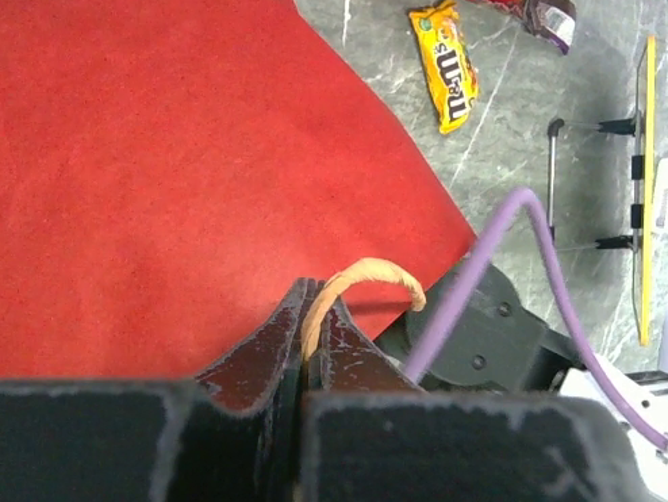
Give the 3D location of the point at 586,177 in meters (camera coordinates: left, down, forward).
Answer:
(-0.316, -0.091, 0.653)

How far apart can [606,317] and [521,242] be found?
207 mm

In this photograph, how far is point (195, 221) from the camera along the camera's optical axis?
19.5 cm

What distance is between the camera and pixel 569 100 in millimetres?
622

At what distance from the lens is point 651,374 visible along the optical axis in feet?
2.643

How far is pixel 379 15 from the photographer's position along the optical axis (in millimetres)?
478

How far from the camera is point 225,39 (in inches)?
8.94

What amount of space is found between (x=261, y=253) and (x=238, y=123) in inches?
2.22

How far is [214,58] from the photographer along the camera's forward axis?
22.2 centimetres

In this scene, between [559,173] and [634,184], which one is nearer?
[634,184]

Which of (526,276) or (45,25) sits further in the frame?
(526,276)

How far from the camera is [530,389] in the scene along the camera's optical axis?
0.297m

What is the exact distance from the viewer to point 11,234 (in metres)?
0.184

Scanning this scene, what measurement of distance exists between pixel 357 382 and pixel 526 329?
0.182m

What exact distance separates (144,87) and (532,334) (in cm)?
20.0

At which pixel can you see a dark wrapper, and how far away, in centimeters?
(546,14), 53.6 centimeters

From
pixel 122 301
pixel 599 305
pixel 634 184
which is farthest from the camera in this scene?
pixel 599 305

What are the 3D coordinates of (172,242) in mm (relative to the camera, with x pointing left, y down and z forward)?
(58, -3, 191)
